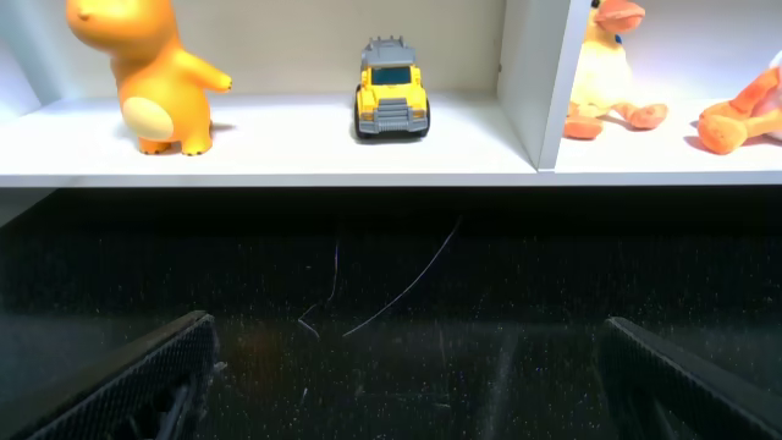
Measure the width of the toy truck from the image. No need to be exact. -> Looks like 5 cm.
